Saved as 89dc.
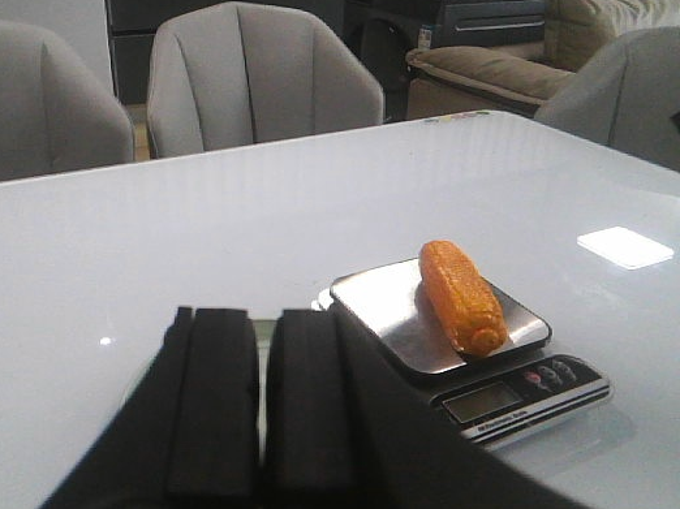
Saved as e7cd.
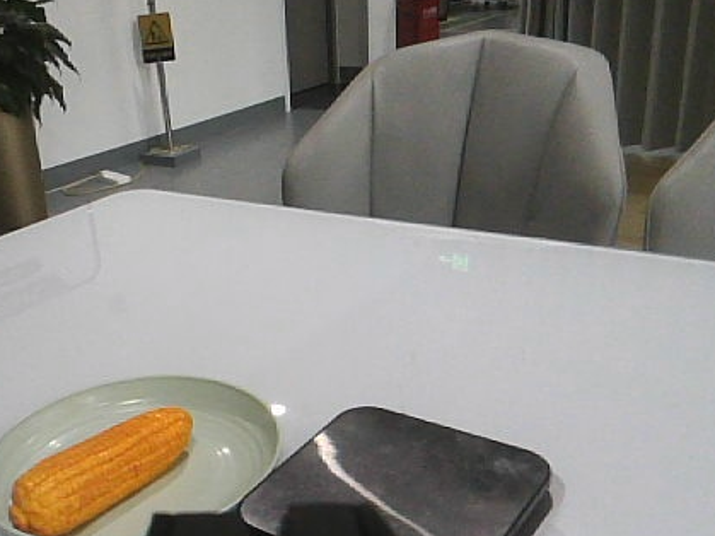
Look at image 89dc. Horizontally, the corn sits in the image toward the right.
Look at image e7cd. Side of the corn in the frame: left.
